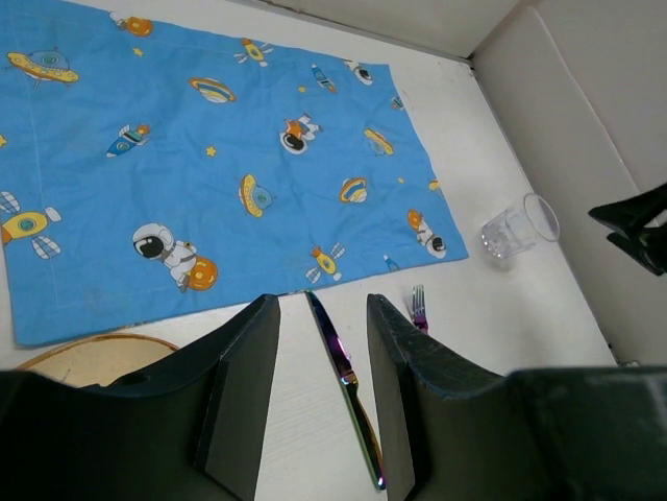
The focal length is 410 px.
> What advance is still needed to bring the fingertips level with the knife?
Around 10.9 cm forward.
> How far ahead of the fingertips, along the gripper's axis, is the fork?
About 21.0 cm along the axis.
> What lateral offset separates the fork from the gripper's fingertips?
My estimate is 11.3 cm to the right.
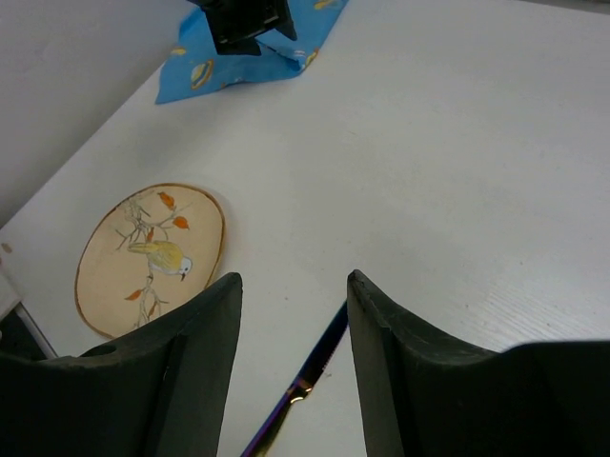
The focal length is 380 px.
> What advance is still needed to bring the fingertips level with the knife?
Around 4.7 cm forward.
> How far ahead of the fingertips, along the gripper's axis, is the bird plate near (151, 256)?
About 18.8 cm along the axis.
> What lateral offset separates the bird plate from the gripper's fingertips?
My estimate is 18.2 cm to the left.
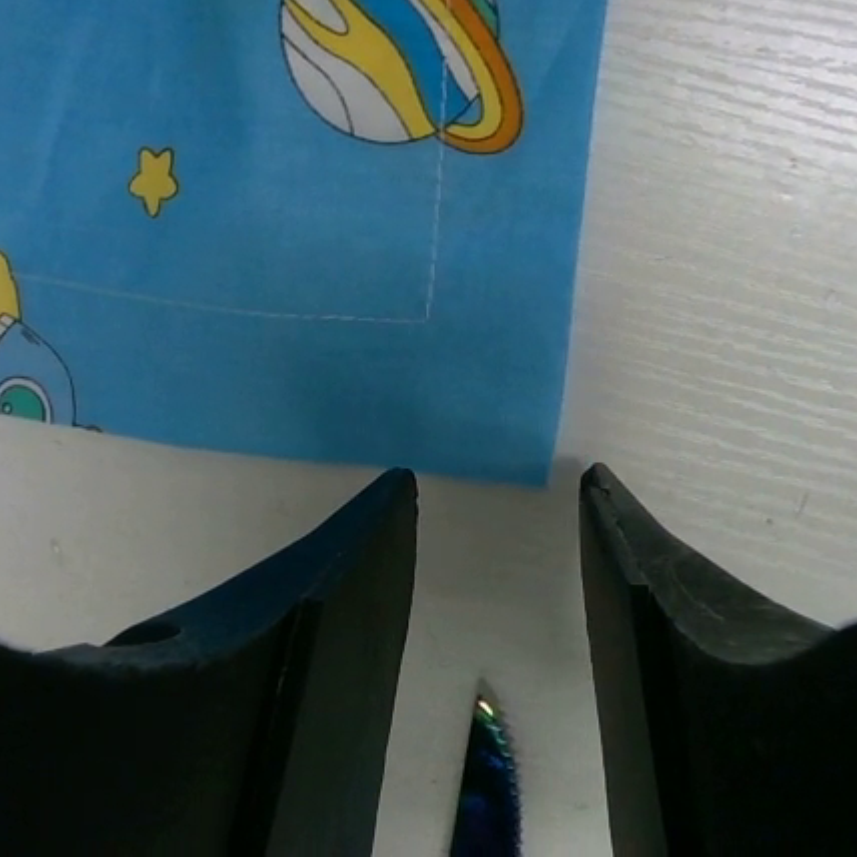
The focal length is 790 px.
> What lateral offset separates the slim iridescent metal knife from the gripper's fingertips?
My estimate is 0.3 cm to the left.
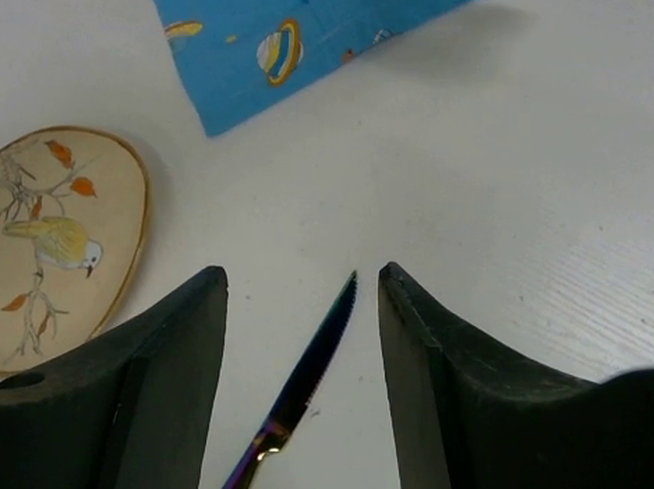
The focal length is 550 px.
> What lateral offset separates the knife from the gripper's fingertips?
My estimate is 1.0 cm to the left.
